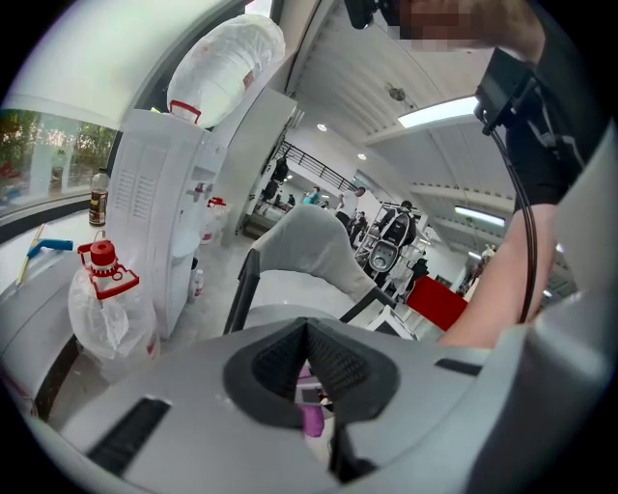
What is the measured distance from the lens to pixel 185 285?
2.042ft

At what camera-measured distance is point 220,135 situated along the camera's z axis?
113.3 cm

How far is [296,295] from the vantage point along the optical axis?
4.696 feet

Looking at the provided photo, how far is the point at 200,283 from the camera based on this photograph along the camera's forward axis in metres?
0.728

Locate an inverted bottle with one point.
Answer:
[227, 68]

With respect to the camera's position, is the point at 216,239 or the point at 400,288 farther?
the point at 400,288

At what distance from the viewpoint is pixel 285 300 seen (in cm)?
126.5

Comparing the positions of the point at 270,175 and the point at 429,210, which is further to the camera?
the point at 429,210

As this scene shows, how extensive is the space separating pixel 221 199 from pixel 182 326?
121.8 cm

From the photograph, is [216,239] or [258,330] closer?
[258,330]

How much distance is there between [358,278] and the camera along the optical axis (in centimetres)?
59.0

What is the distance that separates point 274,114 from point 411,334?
191.9cm

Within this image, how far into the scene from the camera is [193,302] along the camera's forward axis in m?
0.728

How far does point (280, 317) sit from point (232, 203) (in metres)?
1.414

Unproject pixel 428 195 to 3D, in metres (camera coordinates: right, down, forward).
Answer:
(3.264, -1.456, 3.160)

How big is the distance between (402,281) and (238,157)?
3.449 m

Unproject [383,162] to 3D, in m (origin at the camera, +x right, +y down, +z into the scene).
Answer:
(1.822, -2.072, 2.960)

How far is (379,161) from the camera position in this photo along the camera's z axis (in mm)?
2939
